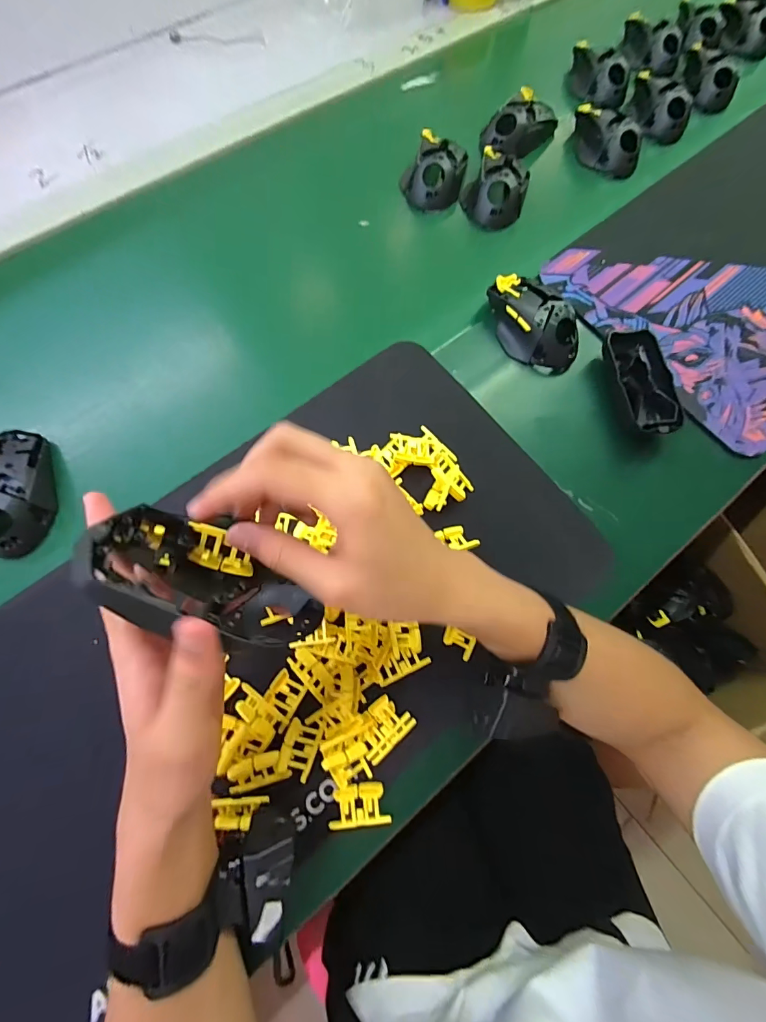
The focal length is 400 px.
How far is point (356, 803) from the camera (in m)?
0.290
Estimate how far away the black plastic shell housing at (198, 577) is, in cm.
21.9
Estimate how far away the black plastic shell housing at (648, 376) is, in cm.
39.4
